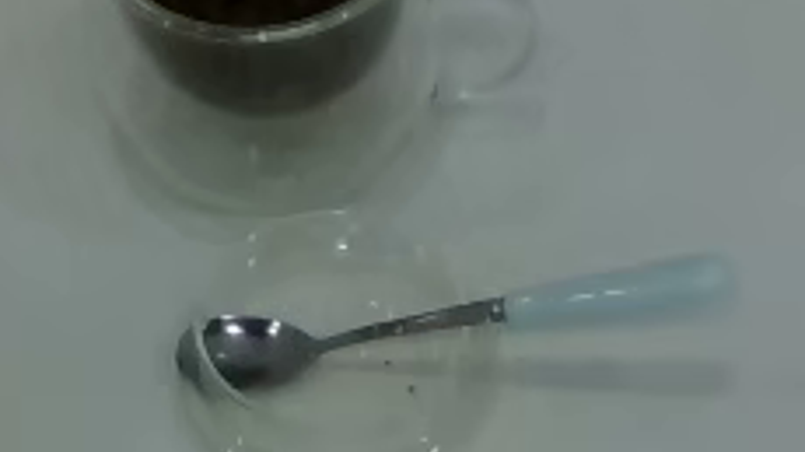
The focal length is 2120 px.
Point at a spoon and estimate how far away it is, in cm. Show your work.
Position in the image: (260, 352)
Edges: (176, 361), (725, 290)
Size in the image = sqrt((725 - 176)^2 + (361 - 290)^2) = 554 px
True size ≈ 15.1 cm
Depth = focal length * true size / size in the image = 2120 * 15.1 / 554 = 57.8 cm
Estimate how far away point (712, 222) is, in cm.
59.7
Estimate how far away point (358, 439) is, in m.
0.562
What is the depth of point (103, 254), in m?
0.597
